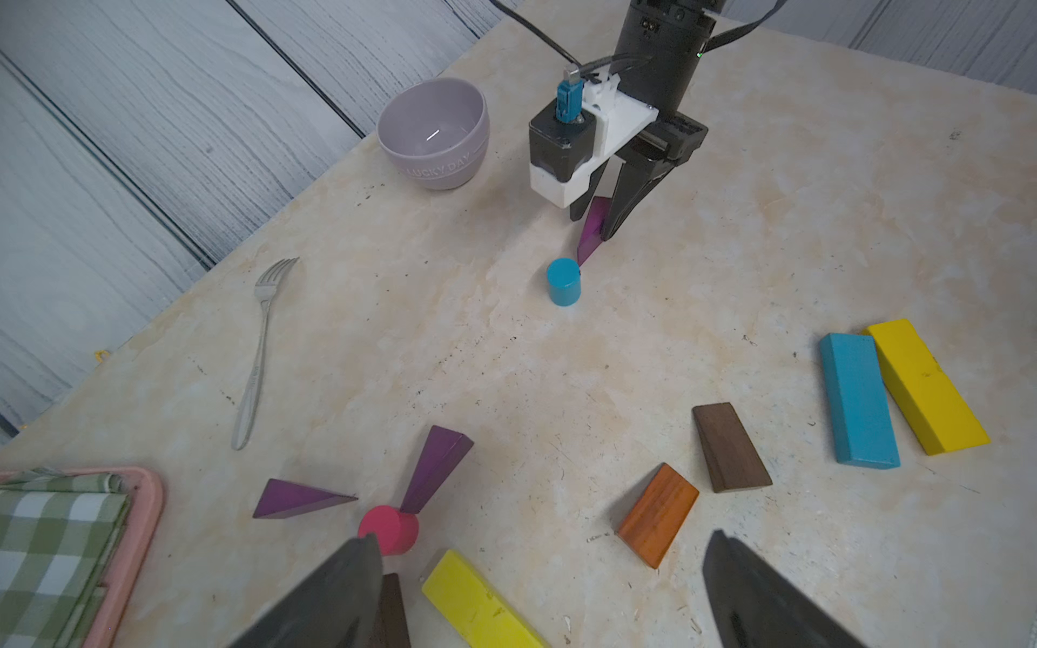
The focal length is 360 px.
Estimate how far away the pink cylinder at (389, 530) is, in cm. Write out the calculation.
True span ≈ 3.9 cm
Endpoints: (361, 521), (415, 540)
Span in the image = √((415 − 361)² + (540 − 521)²) = 57 px
Distance from the camera = focal length × true span ÷ span in the image = 360 × 3.9 ÷ 57 = 24.6 cm
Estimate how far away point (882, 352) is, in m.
0.262
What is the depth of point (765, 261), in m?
0.317
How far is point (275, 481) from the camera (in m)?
0.261
